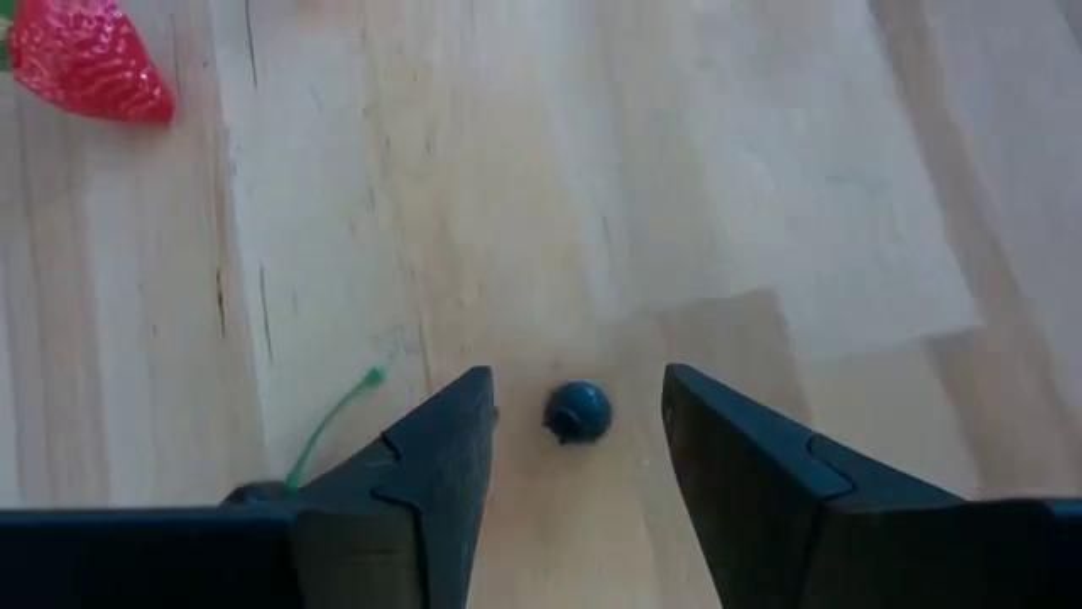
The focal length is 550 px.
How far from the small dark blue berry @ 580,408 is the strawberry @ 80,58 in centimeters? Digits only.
15.1
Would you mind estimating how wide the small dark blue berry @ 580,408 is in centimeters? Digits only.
1.6
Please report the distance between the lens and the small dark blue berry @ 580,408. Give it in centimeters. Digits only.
13.1
